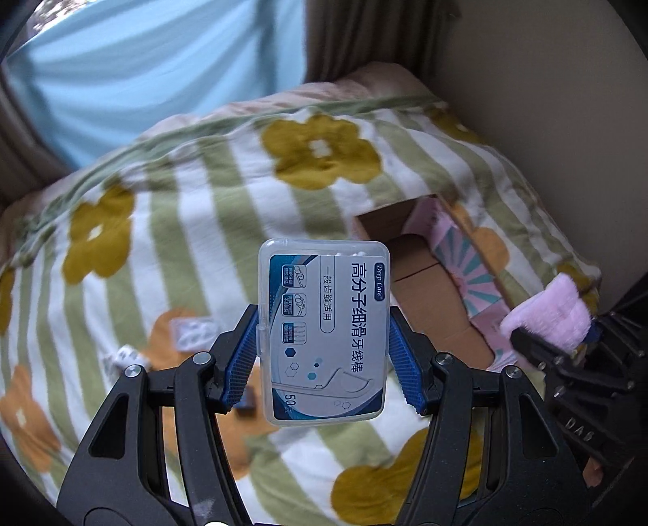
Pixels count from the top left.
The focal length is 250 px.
How far apart are the spot at (x=356, y=284) and the spot at (x=350, y=170) in real space, point to point? Measure in centimetres.
46.3 cm

Is the spot at (x=411, y=88) farther from the camera than the spot at (x=198, y=278)? Yes or no?
Yes

how much further back is the spot at (x=328, y=160) compared to the spot at (x=123, y=268)
Measure in centimetres.
It's 16.1 cm deeper.

